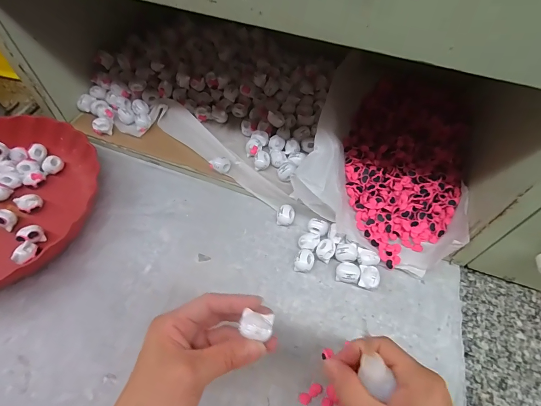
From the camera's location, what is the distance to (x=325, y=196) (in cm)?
33.9

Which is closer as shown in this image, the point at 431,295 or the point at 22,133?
the point at 431,295

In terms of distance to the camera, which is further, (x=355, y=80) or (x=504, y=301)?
(x=355, y=80)

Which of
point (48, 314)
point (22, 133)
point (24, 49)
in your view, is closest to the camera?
point (48, 314)

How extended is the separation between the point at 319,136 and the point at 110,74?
344mm

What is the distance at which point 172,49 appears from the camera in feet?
1.697

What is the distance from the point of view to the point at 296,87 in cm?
49.5

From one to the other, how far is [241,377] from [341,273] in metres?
0.147

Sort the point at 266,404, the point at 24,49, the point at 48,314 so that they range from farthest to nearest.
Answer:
the point at 24,49, the point at 48,314, the point at 266,404

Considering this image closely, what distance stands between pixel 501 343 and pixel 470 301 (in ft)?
0.154

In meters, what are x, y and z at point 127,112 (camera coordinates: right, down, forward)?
(-0.209, -0.133, 0.465)

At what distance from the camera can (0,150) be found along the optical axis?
1.373 ft

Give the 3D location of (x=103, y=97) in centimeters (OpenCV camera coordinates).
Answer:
(-25.5, -16.1, 48.5)

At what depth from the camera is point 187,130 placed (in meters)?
0.458

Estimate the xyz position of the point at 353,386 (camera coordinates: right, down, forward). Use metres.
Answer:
(0.059, 0.129, 0.224)

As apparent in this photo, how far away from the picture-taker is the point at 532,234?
11.81 inches

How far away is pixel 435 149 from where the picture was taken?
1.389ft

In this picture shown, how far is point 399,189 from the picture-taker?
39.7 cm

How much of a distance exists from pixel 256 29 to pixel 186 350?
0.503 meters

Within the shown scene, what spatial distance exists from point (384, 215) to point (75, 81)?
0.475 m

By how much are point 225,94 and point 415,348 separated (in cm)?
41.0

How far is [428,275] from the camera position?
1.221 feet
